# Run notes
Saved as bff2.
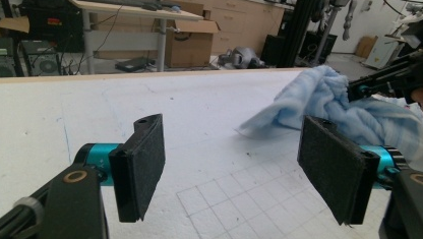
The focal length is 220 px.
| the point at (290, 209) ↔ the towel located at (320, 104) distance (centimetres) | 17.0 |
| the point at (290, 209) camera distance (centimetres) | 19.4 |
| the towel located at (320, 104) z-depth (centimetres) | 30.4 |
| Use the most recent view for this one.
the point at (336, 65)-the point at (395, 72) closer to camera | point at (395, 72) |
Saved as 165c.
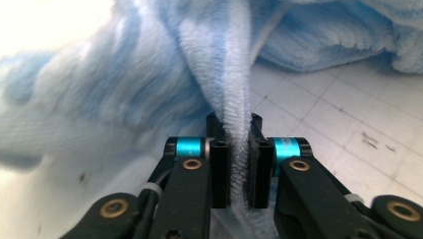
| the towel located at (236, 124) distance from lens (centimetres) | 8.6 |
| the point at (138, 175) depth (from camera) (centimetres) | 10.8 |
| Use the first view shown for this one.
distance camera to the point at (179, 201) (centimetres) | 18.1 |
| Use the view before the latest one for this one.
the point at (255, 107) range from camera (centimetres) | 37.0 |
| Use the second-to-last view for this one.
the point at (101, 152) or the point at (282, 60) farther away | point at (282, 60) |
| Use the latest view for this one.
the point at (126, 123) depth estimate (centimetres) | 9.3 |
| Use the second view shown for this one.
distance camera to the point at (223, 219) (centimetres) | 8.2 |
